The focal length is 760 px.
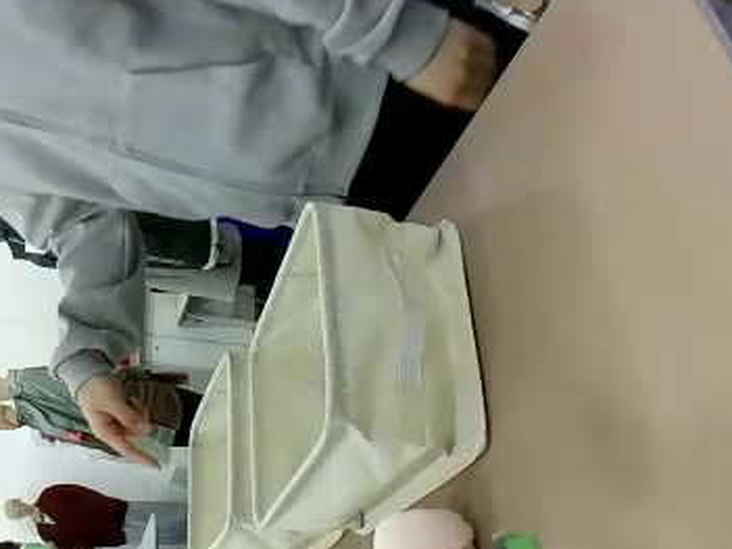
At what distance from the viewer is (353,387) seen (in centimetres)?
53.9

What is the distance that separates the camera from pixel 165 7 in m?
0.640

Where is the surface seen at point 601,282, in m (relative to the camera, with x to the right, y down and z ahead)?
(0.150, 0.003, 0.467)

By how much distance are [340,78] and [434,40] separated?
142 mm

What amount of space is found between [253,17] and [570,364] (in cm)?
42.0

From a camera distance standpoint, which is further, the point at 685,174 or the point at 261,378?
the point at 261,378

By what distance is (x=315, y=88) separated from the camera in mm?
714

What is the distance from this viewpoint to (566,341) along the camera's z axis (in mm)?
496

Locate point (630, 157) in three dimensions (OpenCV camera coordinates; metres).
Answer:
(0.167, -0.076, 0.455)

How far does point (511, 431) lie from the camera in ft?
1.769

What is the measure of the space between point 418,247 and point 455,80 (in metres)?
0.151

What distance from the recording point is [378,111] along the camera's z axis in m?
0.766

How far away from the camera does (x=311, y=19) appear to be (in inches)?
23.62

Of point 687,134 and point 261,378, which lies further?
point 261,378

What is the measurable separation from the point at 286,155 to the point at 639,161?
15.27 inches

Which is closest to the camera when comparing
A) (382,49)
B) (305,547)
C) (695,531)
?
(695,531)

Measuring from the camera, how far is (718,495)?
35.0 cm

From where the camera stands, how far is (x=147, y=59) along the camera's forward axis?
0.643 m

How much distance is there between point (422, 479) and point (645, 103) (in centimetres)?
34.0

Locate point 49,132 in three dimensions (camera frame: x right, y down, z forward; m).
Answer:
(-0.302, -0.143, 0.680)

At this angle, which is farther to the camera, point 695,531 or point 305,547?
point 305,547

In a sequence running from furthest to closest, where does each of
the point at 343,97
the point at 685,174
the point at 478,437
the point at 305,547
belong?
the point at 305,547, the point at 343,97, the point at 478,437, the point at 685,174

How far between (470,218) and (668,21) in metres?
0.261
